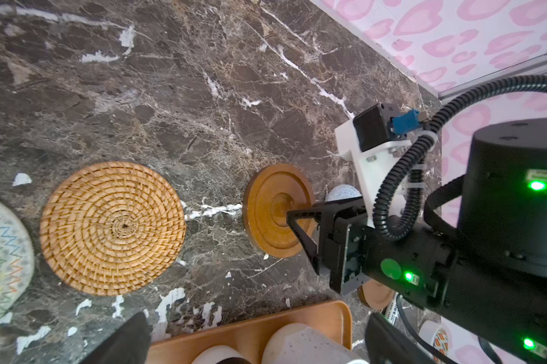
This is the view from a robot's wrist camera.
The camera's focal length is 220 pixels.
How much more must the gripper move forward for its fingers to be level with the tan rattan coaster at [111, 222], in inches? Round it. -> That'd be 4 inches.
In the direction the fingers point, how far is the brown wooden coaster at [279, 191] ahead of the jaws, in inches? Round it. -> It's 7 inches.
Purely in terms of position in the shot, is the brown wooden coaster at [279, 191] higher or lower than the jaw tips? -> The brown wooden coaster at [279, 191] is higher in the shot.
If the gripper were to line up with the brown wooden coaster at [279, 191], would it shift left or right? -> Right, that's it.
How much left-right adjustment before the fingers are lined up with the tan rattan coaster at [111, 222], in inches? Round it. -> 5 inches to the left, approximately.
